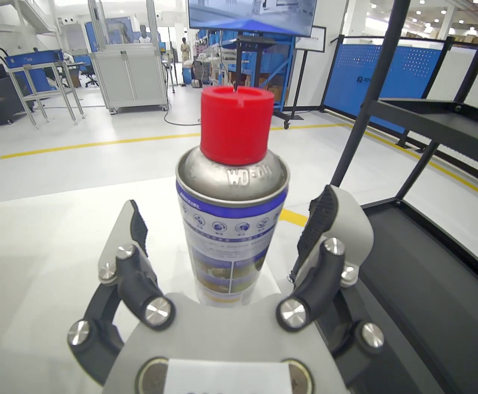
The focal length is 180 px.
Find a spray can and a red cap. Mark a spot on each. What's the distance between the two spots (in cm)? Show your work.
Spray can: pixel (231, 184), depth ~ 8.1 cm
Red cap: pixel (234, 119), depth ~ 7.1 cm
Difference in the image plane ~ 2.6 cm
Depth difference = 8.1 - 7.1 = 1.0 cm
Straight-line distance = sqrt(difference in the image plane**2 + depth difference**2) = sqrt(2.6**2 + 1.0**2) = 2.8 cm
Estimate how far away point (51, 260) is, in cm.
20.6
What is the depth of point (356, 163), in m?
1.639
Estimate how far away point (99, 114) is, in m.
2.770
